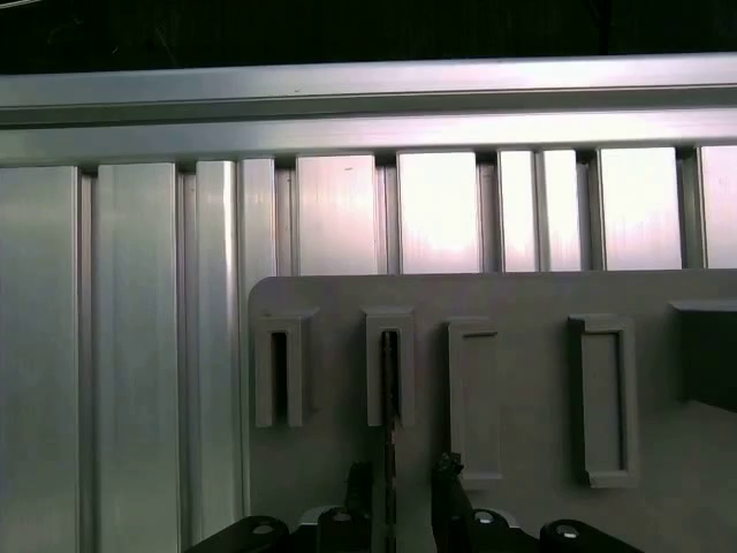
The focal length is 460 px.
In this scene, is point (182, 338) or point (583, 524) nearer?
point (583, 524)

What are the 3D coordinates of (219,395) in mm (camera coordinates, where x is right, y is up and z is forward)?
(-57, -44, 175)

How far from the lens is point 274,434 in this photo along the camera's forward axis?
0.557 ft

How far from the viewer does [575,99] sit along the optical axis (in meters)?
0.179

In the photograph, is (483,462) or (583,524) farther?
(483,462)

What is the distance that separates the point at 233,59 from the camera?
962 millimetres

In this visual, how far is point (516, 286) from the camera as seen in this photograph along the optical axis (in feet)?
0.557

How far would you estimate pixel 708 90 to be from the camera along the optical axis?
17.9cm

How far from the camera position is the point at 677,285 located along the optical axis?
17.1 centimetres

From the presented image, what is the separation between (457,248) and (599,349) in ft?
0.204

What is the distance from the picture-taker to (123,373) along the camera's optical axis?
0.176 metres

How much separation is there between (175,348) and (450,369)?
105 mm

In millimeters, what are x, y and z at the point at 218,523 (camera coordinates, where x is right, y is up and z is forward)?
(-57, -93, 174)

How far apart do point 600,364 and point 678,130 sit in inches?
3.92

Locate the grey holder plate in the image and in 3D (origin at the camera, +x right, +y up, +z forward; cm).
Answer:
(518, 300), at (5.6, -0.6, 17.0)

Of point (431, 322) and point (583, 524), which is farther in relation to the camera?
point (431, 322)

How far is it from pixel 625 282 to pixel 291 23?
1.001 meters

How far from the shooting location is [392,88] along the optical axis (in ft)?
0.584
